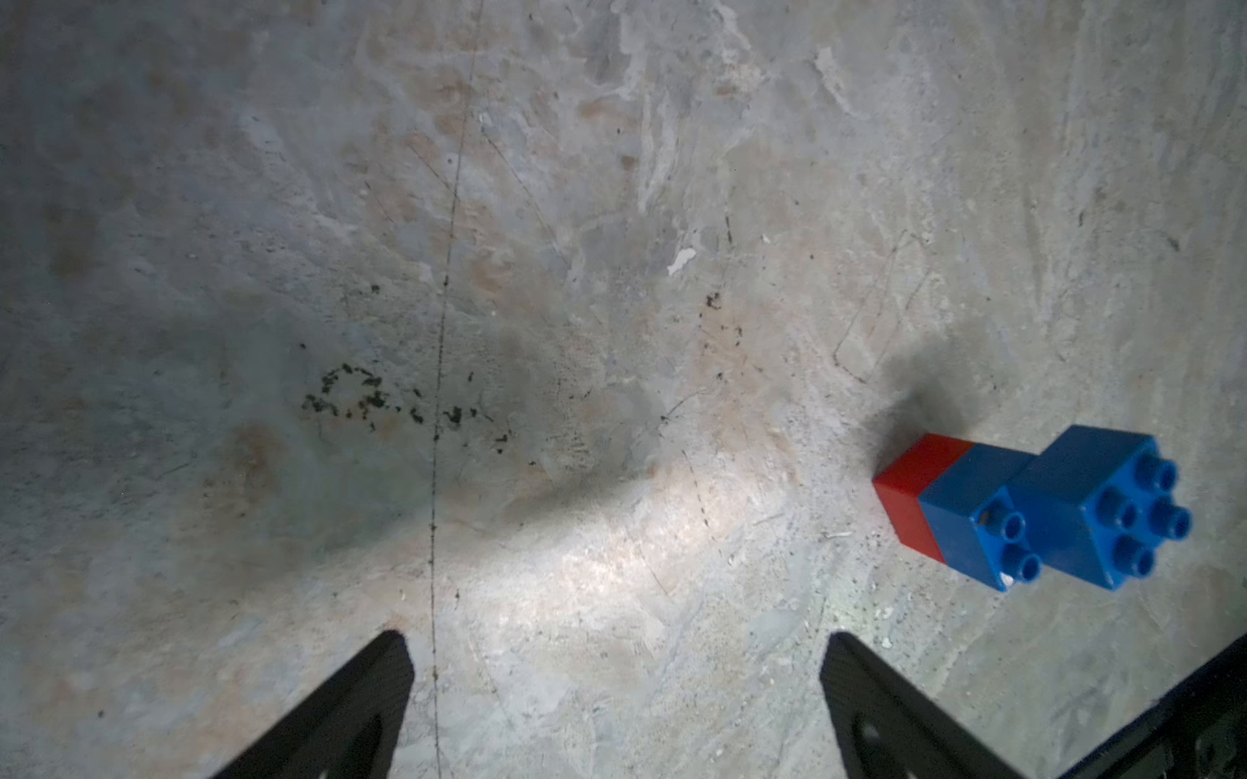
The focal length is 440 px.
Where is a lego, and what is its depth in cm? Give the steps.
Pixel: (906, 477)
Edge pixels: (903, 543), (930, 434)
Apparent size = √((930 - 903)² + (543 - 434)²) = 112 px
Physical size ≈ 4.2 cm
Distance = focal length · physical size / apparent size = 440 · 4.2 / 112 = 16.5 cm
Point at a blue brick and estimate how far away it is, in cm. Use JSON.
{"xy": [976, 523], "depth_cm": 13.7}
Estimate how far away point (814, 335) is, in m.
0.16
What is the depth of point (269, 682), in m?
0.13
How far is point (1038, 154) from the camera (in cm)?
18.0
